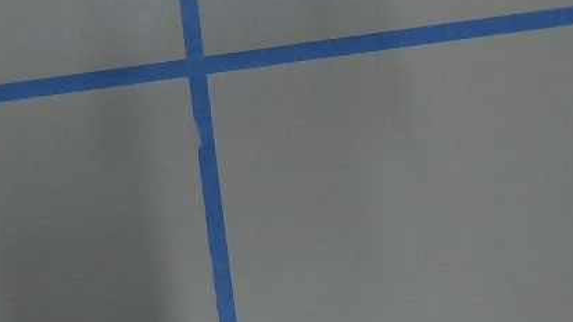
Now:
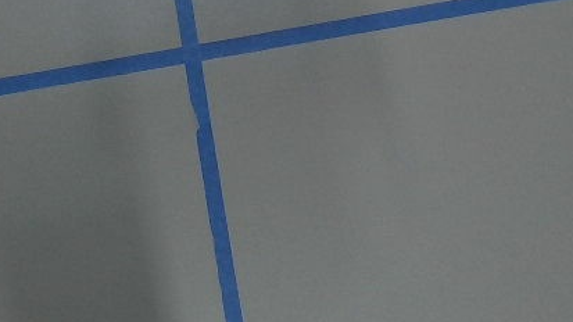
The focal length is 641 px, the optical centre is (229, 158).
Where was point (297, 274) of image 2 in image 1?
[300, 303]
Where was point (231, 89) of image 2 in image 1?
[236, 105]
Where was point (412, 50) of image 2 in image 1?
[431, 70]
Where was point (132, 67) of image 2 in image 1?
[134, 78]
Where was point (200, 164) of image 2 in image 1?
[201, 183]
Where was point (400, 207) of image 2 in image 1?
[411, 237]
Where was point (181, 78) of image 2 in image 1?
[184, 91]
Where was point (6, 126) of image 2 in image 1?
[0, 136]
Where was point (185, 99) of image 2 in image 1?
[188, 114]
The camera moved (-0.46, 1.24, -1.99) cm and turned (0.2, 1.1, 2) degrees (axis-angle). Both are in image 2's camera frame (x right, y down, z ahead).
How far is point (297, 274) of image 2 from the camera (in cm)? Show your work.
In image 1: (300, 303)
Lens distortion: small
Corrected for the turn = (300, 303) rotated by (-0.2, -1.1, -2) degrees = (293, 303)
Disparity in y = 303 - 274 = 29 px
Pixels from centre = 303 - 158 = 145 px
Depth = (focal length * move down - pixels from centre * move ahead) / disparity = (641 * 1.24 - 145 * (-1.99)) / 29 = (794.84 - (-288.55)) / 29 = 1083.39 / 29 = 37.4 cm
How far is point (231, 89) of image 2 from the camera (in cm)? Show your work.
In image 1: (236, 105)
Lens distortion: small
Corrected for the turn = (236, 105) rotated by (-0.2, -1.1, -2) degrees = (222, 107)
Disparity in y = 107 - 89 = 18 px
Pixels from centre = 107 - 158 = -51 px
Depth = (focal length * move down - pixels from centre * move ahead) / disparity = (641 * 1.24 - (-51) * (-1.99)) / 18 = (794.84 - 101.49) / 18 = 693.35 / 18 = 38.5 cm
